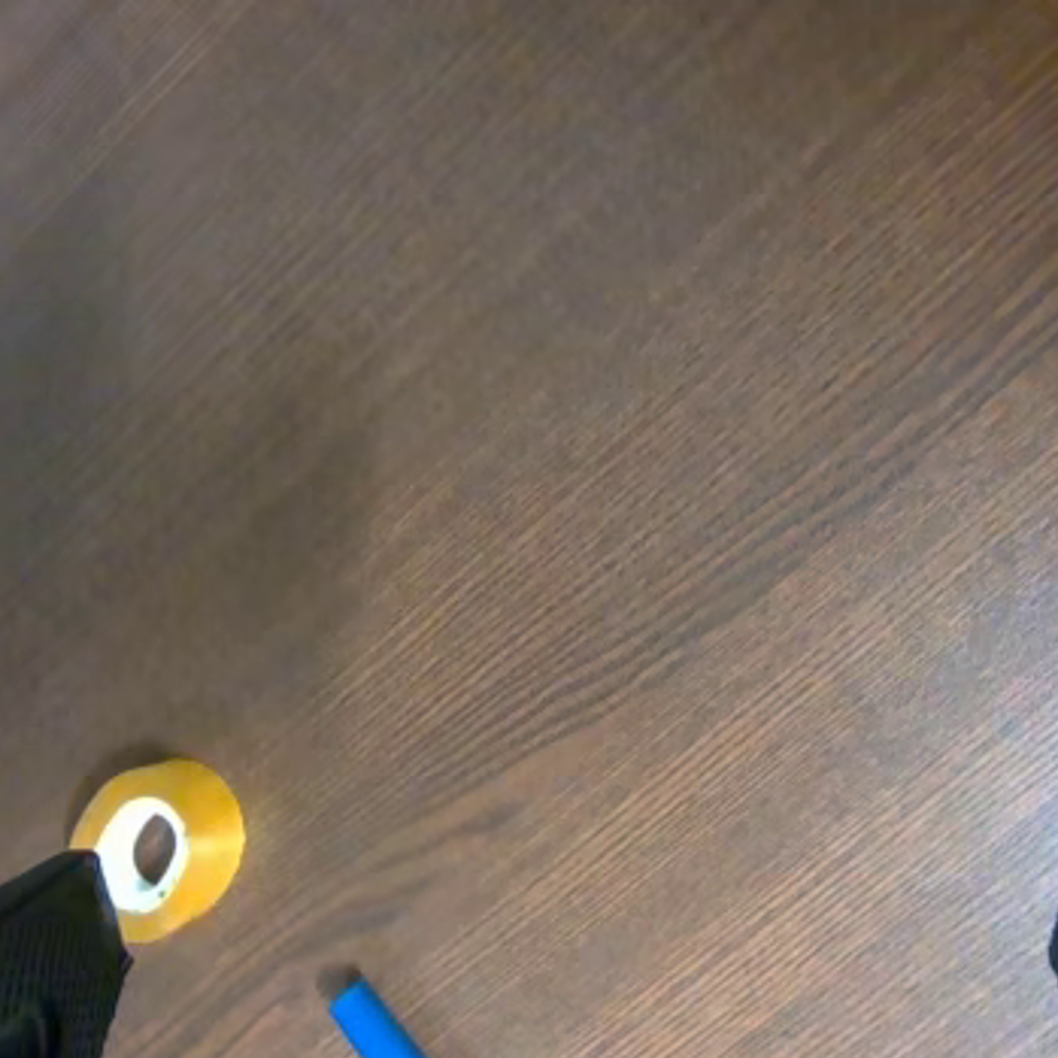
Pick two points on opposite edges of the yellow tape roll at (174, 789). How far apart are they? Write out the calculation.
True span: about 5.2 cm
Edge pixels: (127, 774), (204, 912)
Span in pixels = sqrt((204 - 127)^2 + (912 - 774)^2) = 158 px
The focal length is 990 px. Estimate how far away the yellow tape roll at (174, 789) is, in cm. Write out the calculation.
Distance from the camera = focal length * true span / span in pixels = 990 * 5.2 / 158 = 32.6 cm
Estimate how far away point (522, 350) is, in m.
0.33
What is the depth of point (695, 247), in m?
0.32
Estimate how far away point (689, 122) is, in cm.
31.9
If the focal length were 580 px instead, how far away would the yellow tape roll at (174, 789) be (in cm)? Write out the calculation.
Distance from the camera = focal length * true span / span in pixels = 580 * 5.2 / 158 = 19.1 cm
